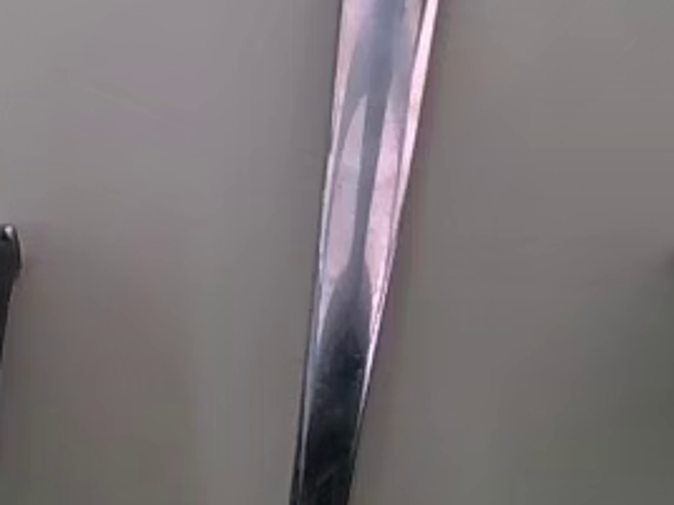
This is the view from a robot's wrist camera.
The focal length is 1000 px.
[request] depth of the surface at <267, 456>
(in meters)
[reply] ~0.098 m
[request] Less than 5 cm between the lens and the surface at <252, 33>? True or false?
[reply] false
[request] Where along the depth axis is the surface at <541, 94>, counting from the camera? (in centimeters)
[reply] ~10.6 cm
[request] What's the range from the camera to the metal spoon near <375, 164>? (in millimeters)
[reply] ~101 mm
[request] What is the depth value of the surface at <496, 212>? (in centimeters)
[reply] ~10.4 cm
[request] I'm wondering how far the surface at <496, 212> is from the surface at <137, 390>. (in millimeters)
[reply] ~40 mm
